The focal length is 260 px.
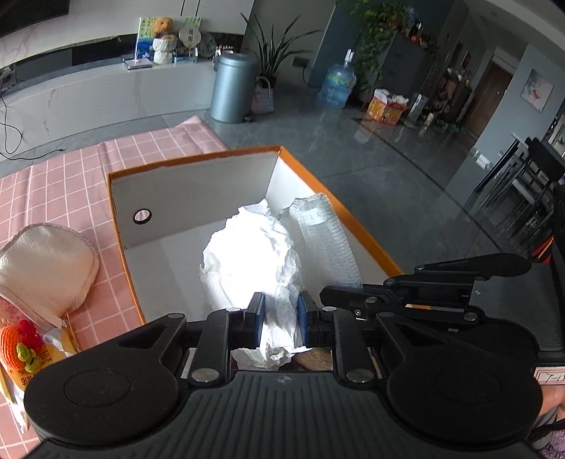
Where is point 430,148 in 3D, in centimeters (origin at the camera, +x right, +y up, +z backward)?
(155.8, 92.8, -239.1)

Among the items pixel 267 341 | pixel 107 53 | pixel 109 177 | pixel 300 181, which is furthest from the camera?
pixel 107 53

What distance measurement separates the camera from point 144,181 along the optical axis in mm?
227

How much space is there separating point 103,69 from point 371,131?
205.5 centimetres

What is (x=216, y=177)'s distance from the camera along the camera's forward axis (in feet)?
0.931

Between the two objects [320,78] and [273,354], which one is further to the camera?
[320,78]

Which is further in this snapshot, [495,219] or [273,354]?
[495,219]

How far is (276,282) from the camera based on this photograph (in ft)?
0.470

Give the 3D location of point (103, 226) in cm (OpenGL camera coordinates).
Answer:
(-23.9, 1.2, -28.8)

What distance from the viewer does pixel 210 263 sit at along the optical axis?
175 millimetres

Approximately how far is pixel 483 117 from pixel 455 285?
5.909 metres

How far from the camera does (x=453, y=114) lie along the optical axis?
3950mm

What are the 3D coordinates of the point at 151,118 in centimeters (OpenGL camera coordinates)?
(-78.5, 69.5, -130.1)

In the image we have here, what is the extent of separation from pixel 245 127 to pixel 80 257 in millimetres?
1406

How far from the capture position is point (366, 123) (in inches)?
85.21

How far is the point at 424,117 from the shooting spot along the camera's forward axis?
3.198m

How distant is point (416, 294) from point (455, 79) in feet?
17.115

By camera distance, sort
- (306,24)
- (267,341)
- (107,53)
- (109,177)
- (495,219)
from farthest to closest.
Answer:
(495,219), (306,24), (107,53), (109,177), (267,341)

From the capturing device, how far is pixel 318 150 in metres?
1.497

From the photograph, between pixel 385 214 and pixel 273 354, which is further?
pixel 385 214

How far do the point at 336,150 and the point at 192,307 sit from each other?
59.38 inches

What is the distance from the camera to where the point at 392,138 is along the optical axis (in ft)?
6.928

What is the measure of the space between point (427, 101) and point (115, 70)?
3.609 meters
